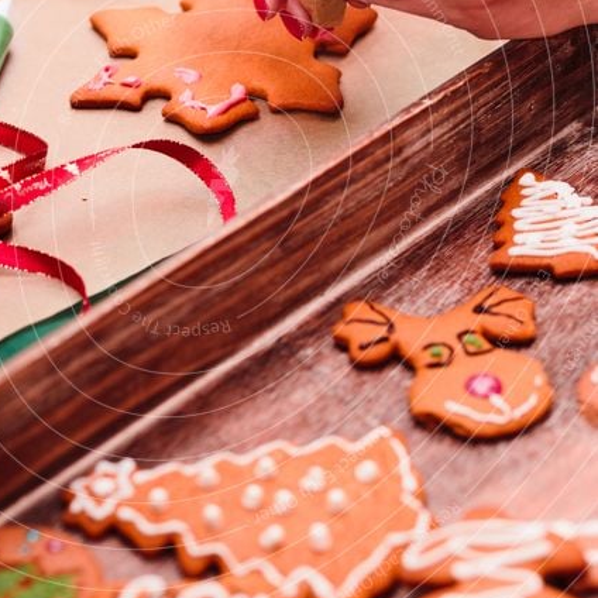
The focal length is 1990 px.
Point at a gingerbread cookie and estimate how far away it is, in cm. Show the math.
Position in the image: (272, 516)
Edges: (69, 502), (428, 528)
Apparent size = sqrt((428 - 69)**2 + (528 - 502)**2) = 360 px
True size ~ 13.4 cm
Distance = focal length * true size / apparent size = 1990 * 13.4 / 360 = 74.1 cm
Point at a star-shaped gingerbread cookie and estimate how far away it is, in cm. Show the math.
Position in the image: (215, 61)
Edges: (74, 92), (370, 27)
Apparent size = sqrt((370 - 74)**2 + (92 - 27)**2) = 303 px
True size ~ 14.5 cm
Distance = focal length * true size / apparent size = 1990 * 14.5 / 303 = 95.2 cm
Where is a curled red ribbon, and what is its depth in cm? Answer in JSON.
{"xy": [7, 200], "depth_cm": 88.0}
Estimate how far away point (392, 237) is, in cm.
85.0
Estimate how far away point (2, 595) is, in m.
0.725
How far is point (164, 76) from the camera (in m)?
0.944
